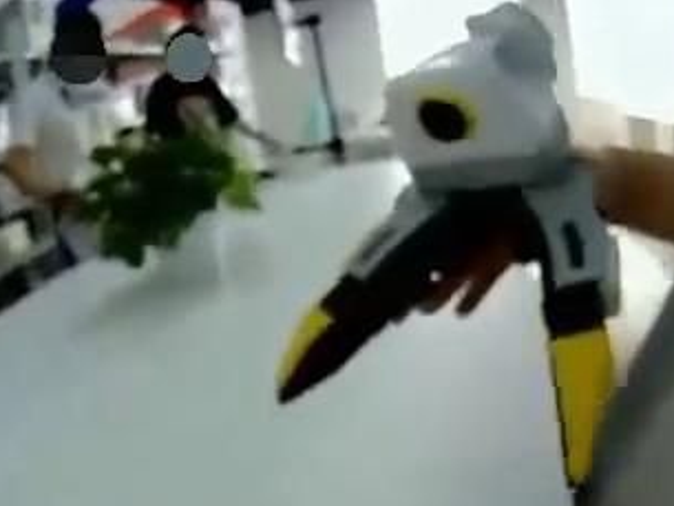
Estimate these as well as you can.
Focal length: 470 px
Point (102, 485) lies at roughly 0.36 metres from the camera.
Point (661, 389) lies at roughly 0.25 metres from the camera.
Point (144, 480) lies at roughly 0.36 metres from the camera.
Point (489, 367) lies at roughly 0.45 metres from the camera.
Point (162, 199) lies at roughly 0.78 metres from the camera.
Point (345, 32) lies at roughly 4.80 metres from the camera.
